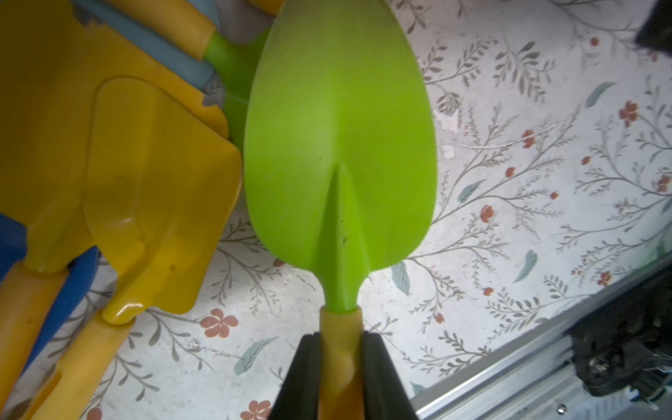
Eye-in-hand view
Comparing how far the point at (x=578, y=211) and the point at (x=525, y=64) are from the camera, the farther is the point at (x=578, y=211).
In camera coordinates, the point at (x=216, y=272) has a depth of 13.3 centimetres.
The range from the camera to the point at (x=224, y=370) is 14.3 centimetres.
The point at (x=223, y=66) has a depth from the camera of 11.1 centimetres.
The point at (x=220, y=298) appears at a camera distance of 13.6 centimetres.
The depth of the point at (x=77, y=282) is 11.6 centimetres.
